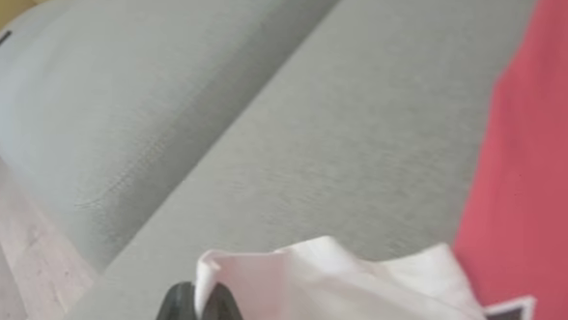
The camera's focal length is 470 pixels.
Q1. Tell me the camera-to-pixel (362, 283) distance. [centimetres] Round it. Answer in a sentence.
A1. Along the camera's viewing axis, pixel (362, 283) is 14 centimetres out.

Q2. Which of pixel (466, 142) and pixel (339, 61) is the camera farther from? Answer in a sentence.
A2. In this photo, of pixel (466, 142) and pixel (339, 61), the more distant one is pixel (339, 61).

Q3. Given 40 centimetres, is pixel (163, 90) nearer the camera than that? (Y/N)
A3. N

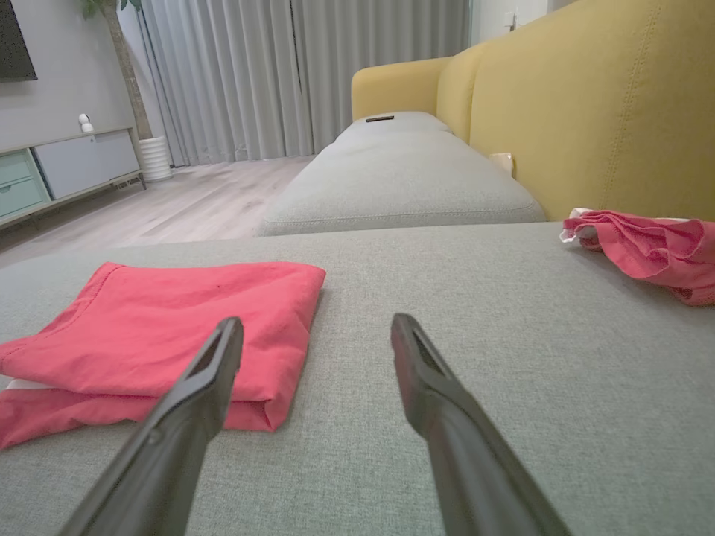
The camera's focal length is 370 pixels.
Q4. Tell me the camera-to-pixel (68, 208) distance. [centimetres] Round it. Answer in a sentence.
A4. Along the camera's viewing axis, pixel (68, 208) is 255 centimetres out.

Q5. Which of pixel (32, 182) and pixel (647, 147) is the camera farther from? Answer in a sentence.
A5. In this photo, of pixel (32, 182) and pixel (647, 147), the more distant one is pixel (32, 182).

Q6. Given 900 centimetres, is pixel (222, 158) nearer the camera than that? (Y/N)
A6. Y

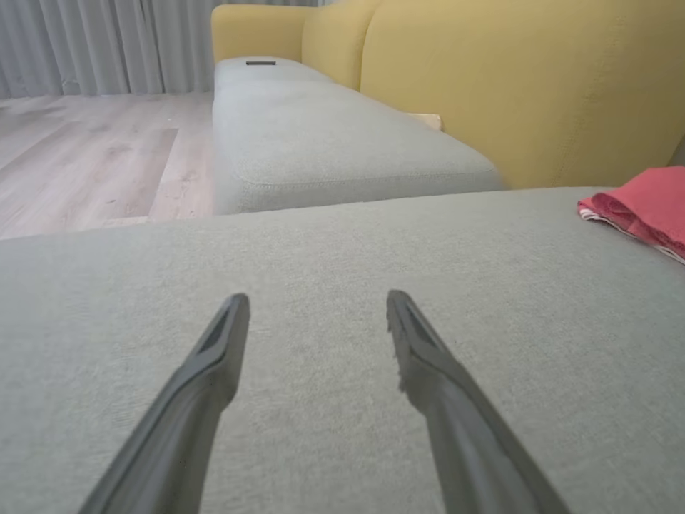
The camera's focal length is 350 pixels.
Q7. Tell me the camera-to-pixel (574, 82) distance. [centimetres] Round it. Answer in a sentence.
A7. Along the camera's viewing axis, pixel (574, 82) is 63 centimetres out.

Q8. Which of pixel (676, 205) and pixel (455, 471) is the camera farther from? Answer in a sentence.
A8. In this photo, of pixel (676, 205) and pixel (455, 471), the more distant one is pixel (676, 205).

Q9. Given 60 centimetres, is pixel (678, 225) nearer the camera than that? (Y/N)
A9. Y

